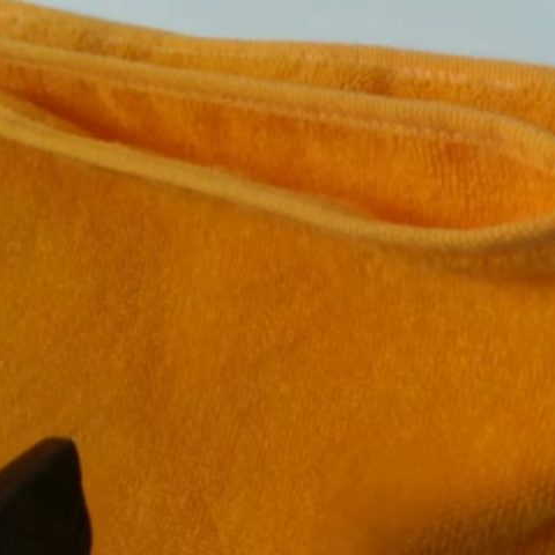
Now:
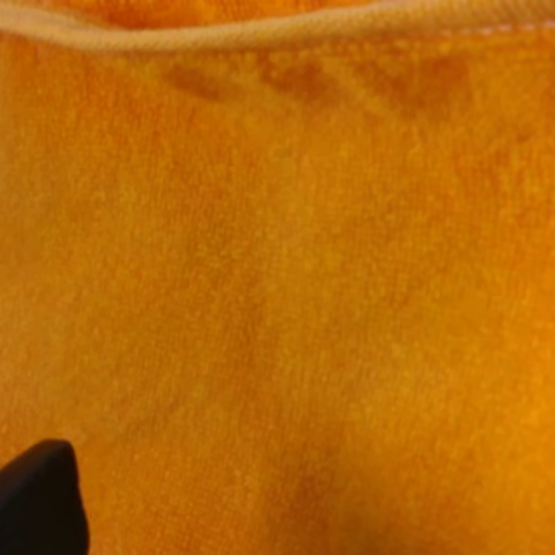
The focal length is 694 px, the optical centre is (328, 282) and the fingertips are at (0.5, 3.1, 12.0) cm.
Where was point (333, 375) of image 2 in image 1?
[226, 406]
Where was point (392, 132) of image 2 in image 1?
[286, 223]
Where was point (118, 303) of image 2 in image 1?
[25, 340]
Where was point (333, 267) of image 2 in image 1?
[232, 320]
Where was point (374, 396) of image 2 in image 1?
[263, 422]
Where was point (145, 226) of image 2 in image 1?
[58, 274]
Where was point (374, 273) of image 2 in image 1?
[266, 327]
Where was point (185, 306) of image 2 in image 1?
[90, 346]
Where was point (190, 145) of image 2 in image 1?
[105, 209]
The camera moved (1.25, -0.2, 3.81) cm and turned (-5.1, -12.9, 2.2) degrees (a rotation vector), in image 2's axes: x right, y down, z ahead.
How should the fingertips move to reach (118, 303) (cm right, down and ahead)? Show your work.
Same point in image 1: (25, 340)
Lens distortion: small
With the camera's turn undone = (25, 340) rotated by (5.1, 12.9, -2.2) degrees = (199, 284)
Shift in x = 199 - 118 = 81 px
Pixels from centre = 199 - 328 = -129 px
Depth = (focal length × move right - pixels from centre × move ahead) / shift = (694 × 1.25 - (-129) × 3.81) / 81 = (867.5 - (-491.49)) / 81 = 1358.99 / 81 = 16.8 cm
Right of the camera = (x - centre x) × depth / focal length = (118 - 328) × 16.8 / 694 = -5.1 cm
Down from the camera = (y - centre y) × depth / focal length = (303 - 282) × 16.8 / 694 = 0.5 cm
Offset = (right, down, depth) - fingertips = (-5.1, 0.5, 16.8) - (0.5, 3.1, 12.0) = (-5.6, -2.6, 4.8) cm
If I closed now, would that point be between the fingertips? no
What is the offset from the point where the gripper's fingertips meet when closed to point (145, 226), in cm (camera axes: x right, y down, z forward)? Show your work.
Same point in image 1: (58, 274)
Lens distortion: small
With the camera's turn undone = (58, 274) rotated by (5.1, 12.9, -2.2) degrees = (224, 221)
Shift in x = 224 - 145 = 79 px
Pixels from centre = 224 - 328 = -104 px
Depth = (focal length × move right - pixels from centre × move ahead) / shift = (694 × 1.25 - (-104) × 3.81) / 79 = (867.5 - (-396.24)) / 79 = 1263.74 / 79 = 16.0 cm
Right of the camera = (x - centre x) × depth / focal length = (145 - 328) × 16.0 / 694 = -4.2 cm
Down from the camera = (y - centre y) × depth / focal length = (226 - 282) × 16.0 / 694 = -1.3 cm
Offset = (right, down, depth) - fingertips = (-4.2, -1.3, 16.0) - (0.5, 3.1, 12.0) = (-4.7, -4.4, 4.0) cm
If I closed now, would that point be between the fingertips? no
